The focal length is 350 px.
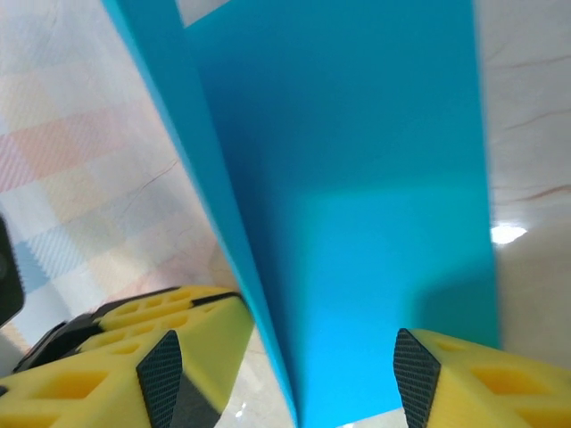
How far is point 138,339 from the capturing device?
0.083 metres

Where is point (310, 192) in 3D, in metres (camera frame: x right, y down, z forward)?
(0.009, -0.007, 0.101)

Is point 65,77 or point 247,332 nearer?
point 247,332

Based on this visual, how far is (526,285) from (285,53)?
0.076 metres

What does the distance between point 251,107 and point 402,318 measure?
0.075m

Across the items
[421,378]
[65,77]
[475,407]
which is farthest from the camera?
[65,77]

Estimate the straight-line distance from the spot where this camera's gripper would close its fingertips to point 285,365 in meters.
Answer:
0.077

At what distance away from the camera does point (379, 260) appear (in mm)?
97

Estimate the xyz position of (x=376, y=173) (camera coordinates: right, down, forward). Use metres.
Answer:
(0.023, -0.010, 0.084)

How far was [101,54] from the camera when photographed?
0.461 ft

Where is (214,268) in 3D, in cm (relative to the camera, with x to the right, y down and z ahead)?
(-3.1, 2.5, 16.5)

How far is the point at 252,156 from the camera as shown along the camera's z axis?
110 mm

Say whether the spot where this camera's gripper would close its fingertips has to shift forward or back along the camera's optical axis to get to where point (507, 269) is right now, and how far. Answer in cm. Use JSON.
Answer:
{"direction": "back", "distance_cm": 1.8}

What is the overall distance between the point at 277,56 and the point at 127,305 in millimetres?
134

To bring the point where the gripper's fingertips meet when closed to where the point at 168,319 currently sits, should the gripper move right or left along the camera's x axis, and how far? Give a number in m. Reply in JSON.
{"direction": "left", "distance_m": 0.047}

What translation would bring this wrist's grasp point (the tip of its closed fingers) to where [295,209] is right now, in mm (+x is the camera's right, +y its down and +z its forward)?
(3, -37, 16)

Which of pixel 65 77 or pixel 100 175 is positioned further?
pixel 100 175

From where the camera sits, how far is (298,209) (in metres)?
0.108

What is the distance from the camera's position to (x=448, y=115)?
0.068 m

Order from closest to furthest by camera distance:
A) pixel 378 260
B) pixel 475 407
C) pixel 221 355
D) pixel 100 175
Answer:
pixel 475 407 < pixel 378 260 < pixel 221 355 < pixel 100 175

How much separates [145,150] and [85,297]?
1.191 ft

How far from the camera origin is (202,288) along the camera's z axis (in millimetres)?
167

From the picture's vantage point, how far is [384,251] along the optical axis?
94 mm

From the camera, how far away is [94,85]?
157 millimetres

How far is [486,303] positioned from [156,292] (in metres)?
0.145

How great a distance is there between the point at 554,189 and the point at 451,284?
32 mm

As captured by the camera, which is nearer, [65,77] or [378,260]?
[378,260]
